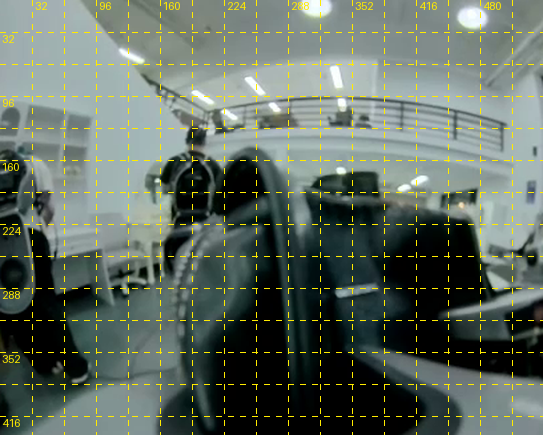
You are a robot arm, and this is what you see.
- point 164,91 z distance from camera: 430 cm.
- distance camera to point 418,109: 356 cm.
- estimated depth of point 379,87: 442 cm.
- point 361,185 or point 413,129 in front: Point 361,185.
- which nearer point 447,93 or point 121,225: Point 121,225.
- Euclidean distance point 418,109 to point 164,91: 574 cm.
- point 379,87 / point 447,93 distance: 178 cm.
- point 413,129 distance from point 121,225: 546 cm.
